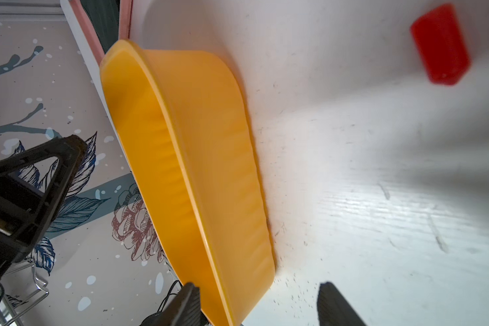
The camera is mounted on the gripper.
- Forward distance along the approach axis, fingertips to the sleeve near 440,45?
- 22 mm.
- With depth held fixed, what translation aligns the gripper with the sleeve near 440,45?
- 62 mm to the right, then 89 mm up.
